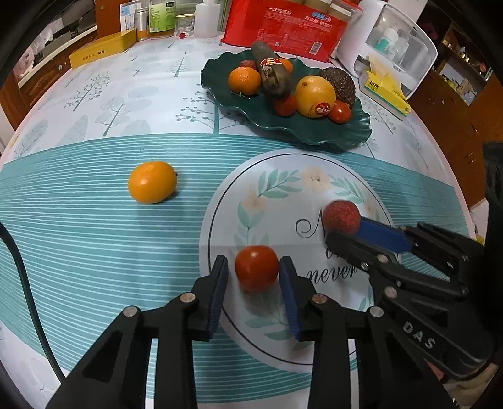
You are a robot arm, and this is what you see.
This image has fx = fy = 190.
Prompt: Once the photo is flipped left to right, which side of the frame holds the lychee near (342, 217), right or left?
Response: left

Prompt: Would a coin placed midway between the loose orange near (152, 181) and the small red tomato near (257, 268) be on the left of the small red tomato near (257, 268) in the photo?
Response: yes

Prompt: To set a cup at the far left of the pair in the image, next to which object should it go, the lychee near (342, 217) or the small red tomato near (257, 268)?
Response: the small red tomato

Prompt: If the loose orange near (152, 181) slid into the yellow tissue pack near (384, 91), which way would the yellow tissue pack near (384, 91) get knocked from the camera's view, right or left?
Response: right

